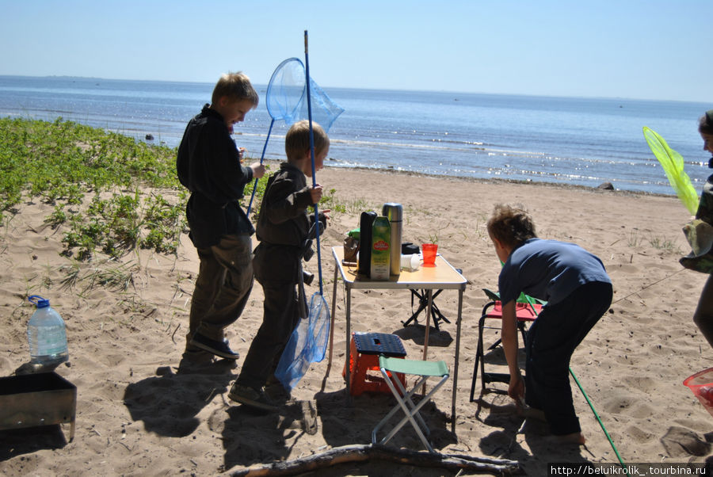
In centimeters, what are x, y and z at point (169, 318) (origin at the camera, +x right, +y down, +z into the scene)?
(-148, 63, 429)

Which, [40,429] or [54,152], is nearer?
[40,429]

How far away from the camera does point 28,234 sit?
4902 mm

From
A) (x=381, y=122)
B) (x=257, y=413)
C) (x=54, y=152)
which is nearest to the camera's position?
(x=257, y=413)

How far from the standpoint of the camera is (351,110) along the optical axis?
53281mm

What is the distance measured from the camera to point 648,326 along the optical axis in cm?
480

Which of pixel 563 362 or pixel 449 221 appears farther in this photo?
pixel 449 221

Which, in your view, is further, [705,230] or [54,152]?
[54,152]

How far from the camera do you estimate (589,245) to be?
748 centimetres

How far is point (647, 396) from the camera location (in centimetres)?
365

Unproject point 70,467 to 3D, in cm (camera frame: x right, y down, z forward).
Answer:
(-134, 107, 254)

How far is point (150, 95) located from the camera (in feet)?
221

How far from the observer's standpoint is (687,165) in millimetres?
23594

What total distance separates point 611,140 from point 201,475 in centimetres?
3538

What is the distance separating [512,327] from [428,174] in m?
14.4

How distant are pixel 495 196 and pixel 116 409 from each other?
1066 cm

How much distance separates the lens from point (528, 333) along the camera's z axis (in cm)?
341

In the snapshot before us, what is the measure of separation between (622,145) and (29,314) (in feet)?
106

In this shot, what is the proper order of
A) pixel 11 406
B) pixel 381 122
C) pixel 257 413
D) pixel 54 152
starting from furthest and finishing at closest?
pixel 381 122, pixel 54 152, pixel 257 413, pixel 11 406

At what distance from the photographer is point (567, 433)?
305 centimetres

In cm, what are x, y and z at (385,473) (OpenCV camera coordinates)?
(14, 117, 270)

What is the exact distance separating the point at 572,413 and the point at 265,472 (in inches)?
67.7

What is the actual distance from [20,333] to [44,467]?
157 centimetres
